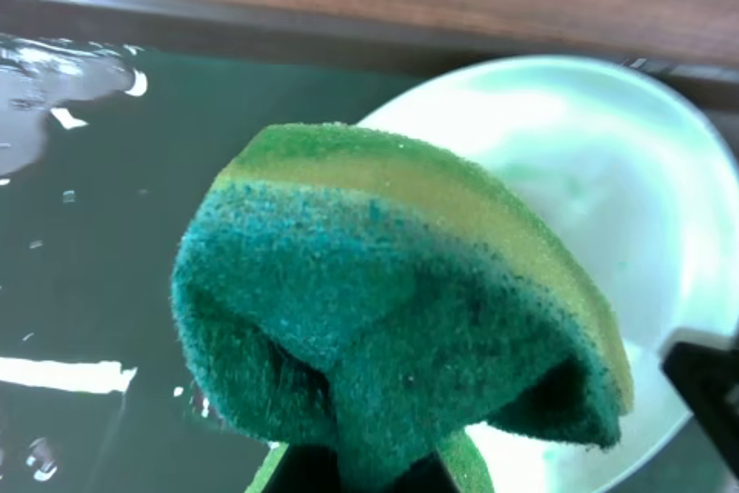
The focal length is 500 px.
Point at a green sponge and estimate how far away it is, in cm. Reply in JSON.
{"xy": [393, 315], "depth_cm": 6.4}
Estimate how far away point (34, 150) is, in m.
0.152
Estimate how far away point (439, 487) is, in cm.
6.1
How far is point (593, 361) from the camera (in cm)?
6.5
